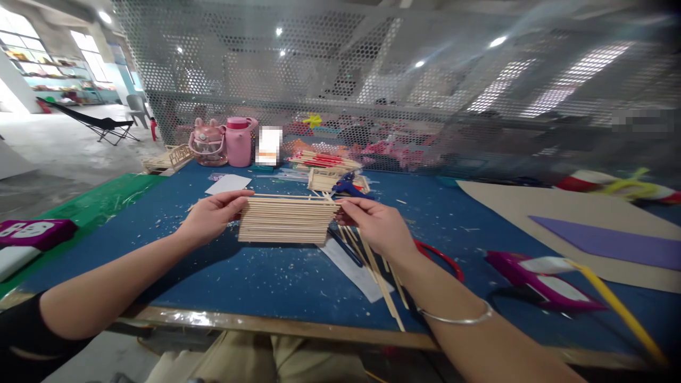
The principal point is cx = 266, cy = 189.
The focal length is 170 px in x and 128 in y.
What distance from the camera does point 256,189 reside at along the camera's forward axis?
1.569ft

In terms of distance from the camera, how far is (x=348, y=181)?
1.533 ft

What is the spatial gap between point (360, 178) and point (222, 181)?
1.360 feet

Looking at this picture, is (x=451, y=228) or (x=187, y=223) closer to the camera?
(x=187, y=223)

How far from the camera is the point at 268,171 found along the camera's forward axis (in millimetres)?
579

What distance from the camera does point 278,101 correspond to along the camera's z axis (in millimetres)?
507

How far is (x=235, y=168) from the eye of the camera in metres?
0.597

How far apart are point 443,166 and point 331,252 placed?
703 millimetres

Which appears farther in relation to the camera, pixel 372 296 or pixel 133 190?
pixel 133 190

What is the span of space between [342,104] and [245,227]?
54.3 cm

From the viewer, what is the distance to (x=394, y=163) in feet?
2.083

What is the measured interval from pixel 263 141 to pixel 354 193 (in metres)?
0.364

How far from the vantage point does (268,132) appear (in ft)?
1.899

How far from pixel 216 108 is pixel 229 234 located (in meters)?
0.504

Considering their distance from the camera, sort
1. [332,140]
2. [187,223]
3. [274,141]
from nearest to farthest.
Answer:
[187,223] → [274,141] → [332,140]

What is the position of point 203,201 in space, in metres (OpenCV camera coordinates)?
(-0.091, 0.024, 0.245)

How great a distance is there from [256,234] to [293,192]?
0.231m

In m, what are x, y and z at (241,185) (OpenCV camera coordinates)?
(-0.073, -0.014, 0.488)

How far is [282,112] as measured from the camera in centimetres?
52.7

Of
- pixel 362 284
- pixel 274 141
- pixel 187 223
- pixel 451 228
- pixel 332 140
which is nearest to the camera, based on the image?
pixel 187 223

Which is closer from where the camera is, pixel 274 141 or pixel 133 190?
pixel 133 190

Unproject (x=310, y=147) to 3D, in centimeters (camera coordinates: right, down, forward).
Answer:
(18.7, -23.4, 72.9)

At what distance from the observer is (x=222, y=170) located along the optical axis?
575 mm
